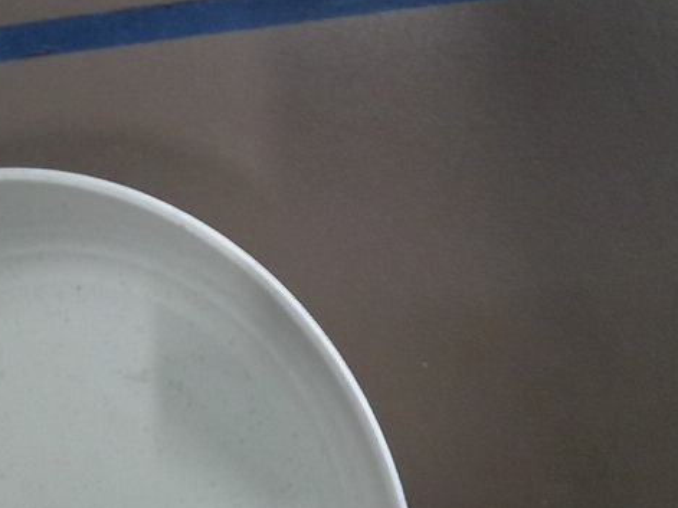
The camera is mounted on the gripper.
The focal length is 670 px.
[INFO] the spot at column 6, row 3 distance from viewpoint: 19.0 centimetres
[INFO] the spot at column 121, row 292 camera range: 17.9 centimetres
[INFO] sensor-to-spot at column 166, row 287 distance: 17.6 centimetres
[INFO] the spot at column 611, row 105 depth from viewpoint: 16.6 centimetres
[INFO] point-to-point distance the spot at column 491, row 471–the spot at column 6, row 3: 18.6 centimetres
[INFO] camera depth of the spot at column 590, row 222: 16.7 centimetres
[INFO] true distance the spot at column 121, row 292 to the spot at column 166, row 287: 1.3 centimetres
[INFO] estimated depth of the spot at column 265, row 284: 16.8 centimetres
